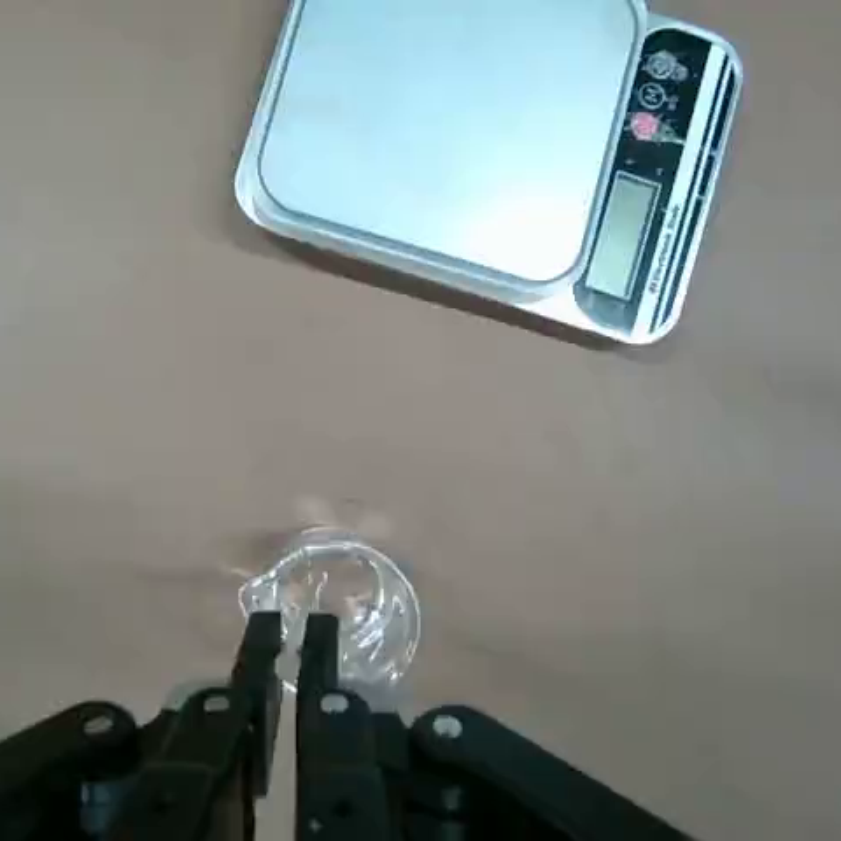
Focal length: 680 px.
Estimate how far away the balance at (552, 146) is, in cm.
29.5
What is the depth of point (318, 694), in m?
0.113
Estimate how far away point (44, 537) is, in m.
0.298
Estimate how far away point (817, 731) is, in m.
0.315
